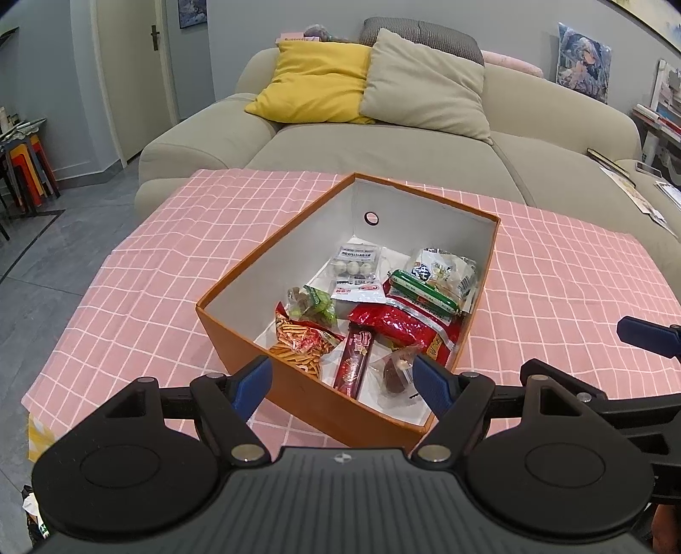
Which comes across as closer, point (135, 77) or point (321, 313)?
point (321, 313)

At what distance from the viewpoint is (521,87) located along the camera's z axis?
3.195 feet

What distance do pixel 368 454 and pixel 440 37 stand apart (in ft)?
4.496

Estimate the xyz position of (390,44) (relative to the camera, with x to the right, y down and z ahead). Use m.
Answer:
(0.169, -0.844, 0.870)

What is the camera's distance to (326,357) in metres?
0.350

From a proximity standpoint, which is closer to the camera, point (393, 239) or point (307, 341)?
point (307, 341)

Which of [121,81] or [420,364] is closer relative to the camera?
[420,364]

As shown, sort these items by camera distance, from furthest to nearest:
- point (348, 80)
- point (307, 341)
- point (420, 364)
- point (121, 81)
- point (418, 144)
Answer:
point (121, 81) > point (348, 80) > point (418, 144) > point (307, 341) > point (420, 364)

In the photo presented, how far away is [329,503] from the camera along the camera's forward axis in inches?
1.84

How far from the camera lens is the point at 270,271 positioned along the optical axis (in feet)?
1.107

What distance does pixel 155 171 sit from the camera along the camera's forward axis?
0.723 metres

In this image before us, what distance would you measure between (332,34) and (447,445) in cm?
153.8

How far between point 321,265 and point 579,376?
394mm

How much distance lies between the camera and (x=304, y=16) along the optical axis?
1.030 m

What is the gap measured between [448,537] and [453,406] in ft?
0.147

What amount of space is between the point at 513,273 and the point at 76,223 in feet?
6.719

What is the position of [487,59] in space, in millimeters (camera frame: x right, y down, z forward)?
(624, -969, 1004)

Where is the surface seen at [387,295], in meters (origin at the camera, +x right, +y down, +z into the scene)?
(0.053, 0.012, 0.373)

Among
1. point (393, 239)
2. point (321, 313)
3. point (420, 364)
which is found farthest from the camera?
point (393, 239)

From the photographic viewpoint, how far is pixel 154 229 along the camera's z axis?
52.8cm

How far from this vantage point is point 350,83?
898 mm

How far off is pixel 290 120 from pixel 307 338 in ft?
2.840

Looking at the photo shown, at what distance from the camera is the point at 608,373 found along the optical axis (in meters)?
0.315
